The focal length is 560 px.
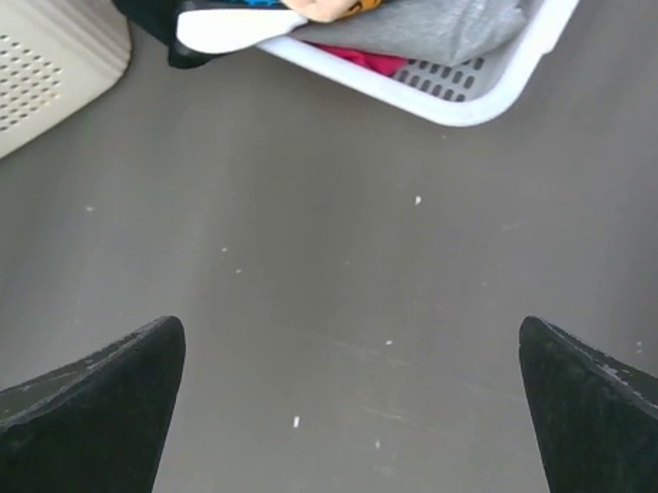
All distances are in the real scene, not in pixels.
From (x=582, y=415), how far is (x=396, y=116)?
0.354m

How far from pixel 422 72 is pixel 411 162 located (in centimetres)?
6.9

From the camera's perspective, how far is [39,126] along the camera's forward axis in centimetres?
49.1

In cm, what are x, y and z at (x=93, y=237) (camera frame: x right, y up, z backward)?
(-19.6, 0.7, -48.1)

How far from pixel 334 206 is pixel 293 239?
4.0cm

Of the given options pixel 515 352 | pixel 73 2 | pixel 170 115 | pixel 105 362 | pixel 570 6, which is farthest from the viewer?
pixel 170 115

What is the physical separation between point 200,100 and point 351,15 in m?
0.166

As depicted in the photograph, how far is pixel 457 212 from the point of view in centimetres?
40.9

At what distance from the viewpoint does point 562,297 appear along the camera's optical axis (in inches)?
14.96

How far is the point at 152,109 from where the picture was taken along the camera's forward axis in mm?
488

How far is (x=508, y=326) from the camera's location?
15.20 inches

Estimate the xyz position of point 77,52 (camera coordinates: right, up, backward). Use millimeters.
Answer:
(-192, 149, -442)

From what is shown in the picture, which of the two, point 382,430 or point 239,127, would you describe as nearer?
point 382,430

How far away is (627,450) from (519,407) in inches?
12.20

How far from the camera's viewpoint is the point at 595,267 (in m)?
0.378

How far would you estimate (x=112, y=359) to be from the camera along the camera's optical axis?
0.111 m

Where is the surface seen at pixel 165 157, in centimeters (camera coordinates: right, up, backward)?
(-13.6, 7.4, -47.7)

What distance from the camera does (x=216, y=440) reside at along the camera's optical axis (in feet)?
1.397

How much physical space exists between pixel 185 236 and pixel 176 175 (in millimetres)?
53

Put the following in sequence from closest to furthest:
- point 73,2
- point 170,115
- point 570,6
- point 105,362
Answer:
point 105,362, point 570,6, point 73,2, point 170,115

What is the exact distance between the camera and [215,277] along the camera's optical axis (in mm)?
448

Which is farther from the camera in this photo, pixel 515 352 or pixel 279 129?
pixel 279 129

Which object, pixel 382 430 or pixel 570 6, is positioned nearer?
pixel 570 6
